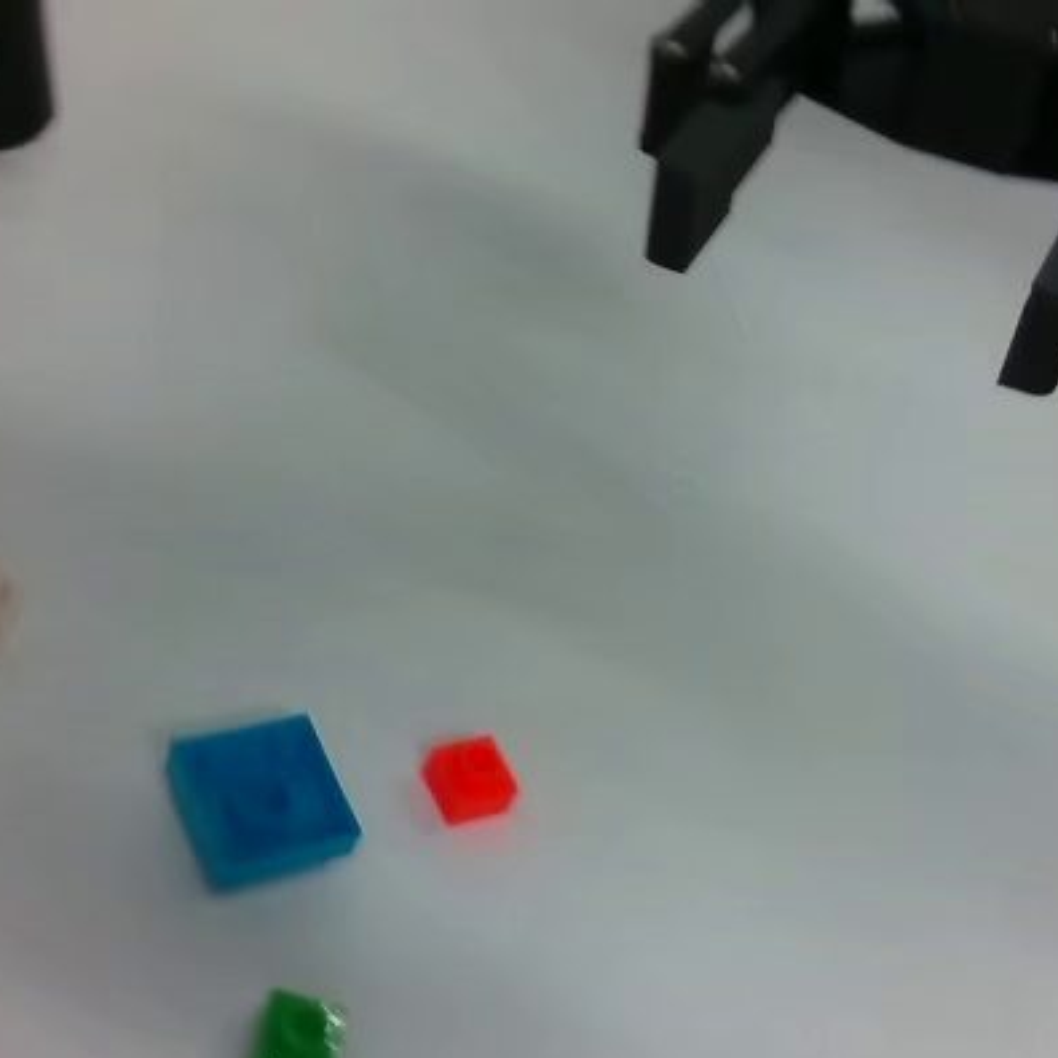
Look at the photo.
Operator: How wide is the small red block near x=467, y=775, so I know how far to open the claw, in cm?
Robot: The estimated width of the small red block near x=467, y=775 is 2 cm.
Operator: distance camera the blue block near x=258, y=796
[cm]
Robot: The blue block near x=258, y=796 is at a depth of 34 cm.
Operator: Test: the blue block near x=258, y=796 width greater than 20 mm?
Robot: yes
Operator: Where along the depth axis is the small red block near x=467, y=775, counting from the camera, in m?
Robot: Seen from the camera, the small red block near x=467, y=775 lies at a depth of 0.36 m.
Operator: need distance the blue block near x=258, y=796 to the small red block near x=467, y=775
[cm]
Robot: From the blue block near x=258, y=796 to the small red block near x=467, y=775 it is 5 cm.
